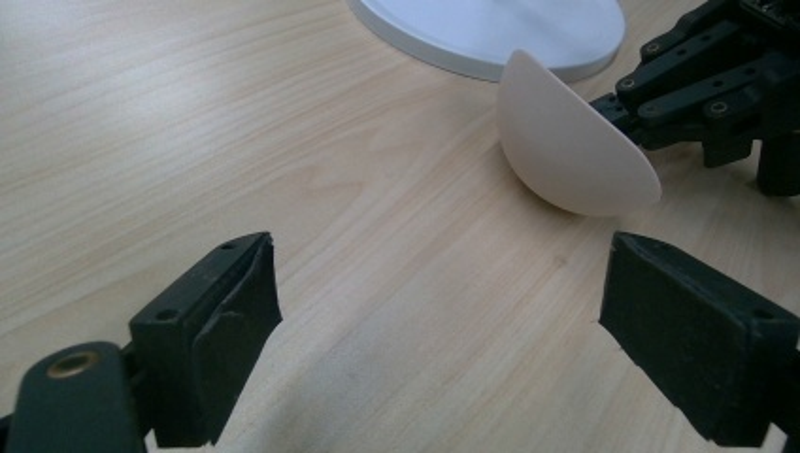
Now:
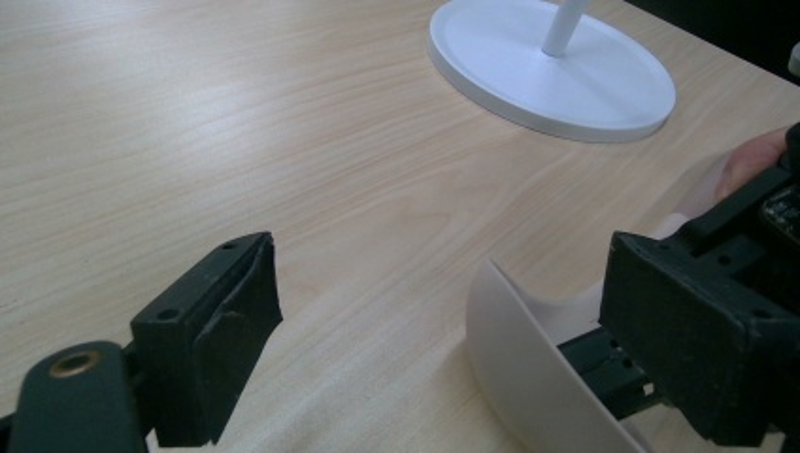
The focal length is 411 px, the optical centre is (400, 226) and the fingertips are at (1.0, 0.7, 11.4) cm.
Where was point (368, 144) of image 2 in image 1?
[268, 107]
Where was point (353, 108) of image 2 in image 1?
[252, 65]
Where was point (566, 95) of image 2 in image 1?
[500, 31]
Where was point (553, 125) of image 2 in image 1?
[489, 69]
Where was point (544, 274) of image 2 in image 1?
[474, 243]
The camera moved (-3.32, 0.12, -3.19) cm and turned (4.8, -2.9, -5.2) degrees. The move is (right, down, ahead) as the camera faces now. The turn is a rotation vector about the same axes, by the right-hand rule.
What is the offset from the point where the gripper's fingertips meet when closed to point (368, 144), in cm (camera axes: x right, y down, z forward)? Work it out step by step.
In image 1: (268, 107)
Lens distortion: small
Corrected for the turn = (268, 107) rotated by (-4.8, 2.9, 5.2) degrees = (302, 135)
Parallax in x = 302 - 368 = -66 px
Pixels from centre = 302 - 400 = -98 px
Depth = (focal length × move right - pixels from centre × move ahead) / parallax = (411 × (-3.32) - (-98) × (-3.19)) / (-66) = (-1364.52 - 312.62) / (-66) = -1677.14 / (-66) = 25.4 cm
Right of the camera = (x - centre x) × depth / focal length = (368 - 400) × 25.4 / 411 = -2.0 cm
Down from the camera = (y - centre y) × depth / focal length = (144 - 226) × 25.4 / 411 = -5.1 cm
Offset = (right, down, depth) - fingertips = (-2.0, -5.1, 25.4) - (1.0, 0.7, 11.4) = (-3.0, -5.8, 14.0) cm
Between the fingers? no
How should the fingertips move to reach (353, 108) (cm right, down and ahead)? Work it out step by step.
In image 1: (252, 65)
Lens distortion: small
Corrected for the turn = (252, 65) rotated by (-4.8, 2.9, 5.2) degrees = (292, 95)
Parallax in x = 292 - 353 = -61 px
Pixels from centre = 292 - 400 = -108 px
Depth = (focal length × move right - pixels from centre × move ahead) / parallax = (411 × (-3.32) - (-108) × (-3.19)) / (-61) = (-1364.52 - 344.52) / (-61) = -1709.04 / (-61) = 28.0 cm
Right of the camera = (x - centre x) × depth / focal length = (353 - 400) × 28.0 / 411 = -3.2 cm
Down from the camera = (y - centre y) × depth / focal length = (108 - 226) × 28.0 / 411 = -8.0 cm
Offset = (right, down, depth) - fingertips = (-3.2, -8.0, 28.0) - (1.0, 0.7, 11.4) = (-4.2, -8.7, 16.6) cm
Between the fingers? no
